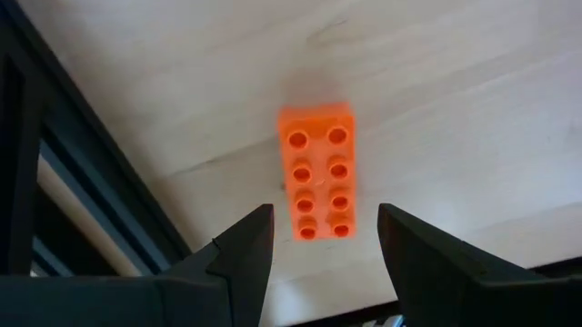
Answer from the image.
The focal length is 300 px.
The 3D distance between the spot at (x=356, y=302) and the spot at (x=308, y=83) comes to 168 millimeters.
The picture puts the spot at (x=72, y=144) at a depth of 115 millimeters.
The camera sees the spot at (x=145, y=17) at a depth of 115 millimeters.
The real-world distance between the spot at (x=389, y=219) and the spot at (x=145, y=17) is approximately 119 millimeters.
